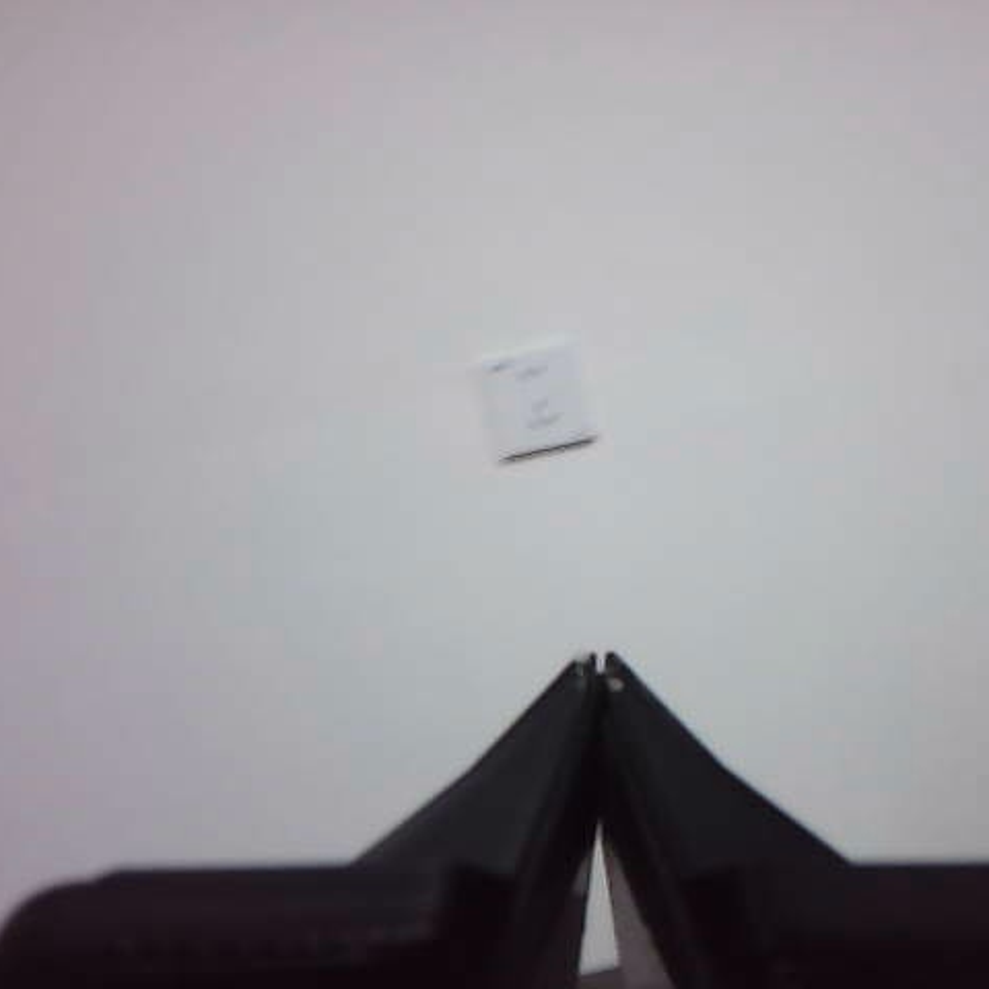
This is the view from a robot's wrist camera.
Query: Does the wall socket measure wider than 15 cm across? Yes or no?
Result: no
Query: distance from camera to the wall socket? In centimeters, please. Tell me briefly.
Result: About 85.8 cm.
